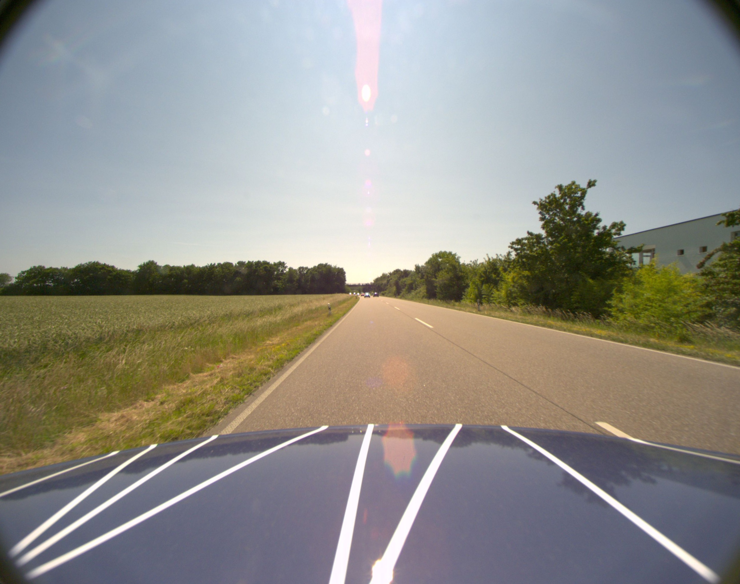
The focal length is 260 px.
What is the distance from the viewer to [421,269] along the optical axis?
72730 millimetres

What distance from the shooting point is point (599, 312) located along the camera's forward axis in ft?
44.0

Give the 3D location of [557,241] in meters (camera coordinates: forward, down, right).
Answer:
(15.75, -3.26, 11.25)

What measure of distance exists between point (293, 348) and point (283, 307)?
53.0 ft

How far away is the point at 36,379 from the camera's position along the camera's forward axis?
218 inches

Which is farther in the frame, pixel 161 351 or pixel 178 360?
pixel 161 351

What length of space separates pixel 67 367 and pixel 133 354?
1512 mm

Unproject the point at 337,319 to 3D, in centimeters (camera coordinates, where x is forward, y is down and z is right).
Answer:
(1555, 148, -203)

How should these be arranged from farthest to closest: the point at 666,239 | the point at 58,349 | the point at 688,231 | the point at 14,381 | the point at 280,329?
the point at 666,239 > the point at 688,231 > the point at 280,329 > the point at 58,349 > the point at 14,381

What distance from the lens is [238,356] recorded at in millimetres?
7809

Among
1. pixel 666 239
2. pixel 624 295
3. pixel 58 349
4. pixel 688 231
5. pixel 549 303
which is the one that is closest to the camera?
pixel 58 349

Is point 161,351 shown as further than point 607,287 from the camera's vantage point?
No

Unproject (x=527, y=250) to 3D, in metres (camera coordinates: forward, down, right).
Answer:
(17.42, -2.99, 10.45)

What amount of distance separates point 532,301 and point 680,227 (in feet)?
58.7

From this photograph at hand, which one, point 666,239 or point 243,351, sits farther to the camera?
point 666,239

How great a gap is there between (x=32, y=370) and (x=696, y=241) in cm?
3812

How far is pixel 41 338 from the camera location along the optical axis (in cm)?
700

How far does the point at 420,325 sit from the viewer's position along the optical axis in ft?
40.2

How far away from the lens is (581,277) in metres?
14.9

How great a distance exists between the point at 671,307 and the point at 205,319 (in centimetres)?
1895

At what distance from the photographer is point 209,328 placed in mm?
12085

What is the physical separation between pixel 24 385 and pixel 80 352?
149 centimetres

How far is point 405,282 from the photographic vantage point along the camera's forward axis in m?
70.2
